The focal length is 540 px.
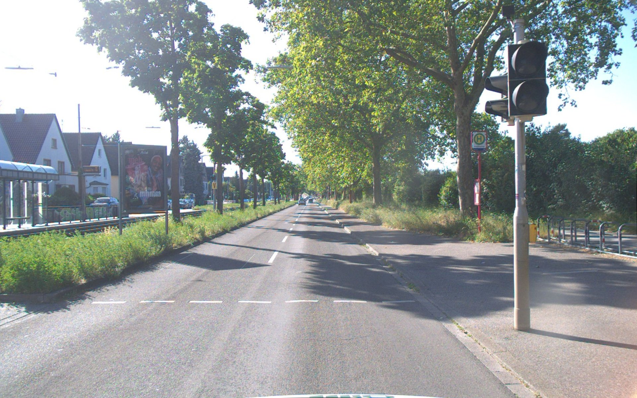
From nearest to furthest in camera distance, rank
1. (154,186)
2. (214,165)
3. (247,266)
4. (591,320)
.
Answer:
(591,320) → (247,266) → (154,186) → (214,165)

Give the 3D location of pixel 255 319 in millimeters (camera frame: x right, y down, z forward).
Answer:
(-867, 1500, 6810)

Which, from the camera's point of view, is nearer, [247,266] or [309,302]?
[309,302]

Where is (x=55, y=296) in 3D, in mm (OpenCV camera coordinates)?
(-3906, 1392, 7795)

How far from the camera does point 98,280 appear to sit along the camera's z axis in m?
9.35

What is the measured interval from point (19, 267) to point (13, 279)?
21 cm

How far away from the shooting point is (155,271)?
11.3 metres

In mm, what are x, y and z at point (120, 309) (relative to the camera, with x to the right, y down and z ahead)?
(-2777, 1478, 7310)

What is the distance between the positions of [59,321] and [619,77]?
1718cm

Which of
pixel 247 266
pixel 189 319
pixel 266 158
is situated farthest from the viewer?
pixel 266 158

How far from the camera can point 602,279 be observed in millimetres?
8703

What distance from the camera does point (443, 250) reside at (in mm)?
13917

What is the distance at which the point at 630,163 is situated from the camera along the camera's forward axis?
19.8 meters

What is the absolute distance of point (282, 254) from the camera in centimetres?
1464

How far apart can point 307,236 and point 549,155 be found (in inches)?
442

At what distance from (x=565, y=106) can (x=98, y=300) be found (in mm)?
18276

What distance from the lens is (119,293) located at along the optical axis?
28.2 feet

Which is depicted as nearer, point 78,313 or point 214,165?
point 78,313

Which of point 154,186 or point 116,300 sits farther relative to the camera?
point 154,186

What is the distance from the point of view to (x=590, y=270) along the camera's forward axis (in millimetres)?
9650

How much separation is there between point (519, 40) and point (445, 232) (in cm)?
1319

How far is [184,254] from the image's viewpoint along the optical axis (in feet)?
47.4

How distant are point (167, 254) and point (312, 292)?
6.67 metres
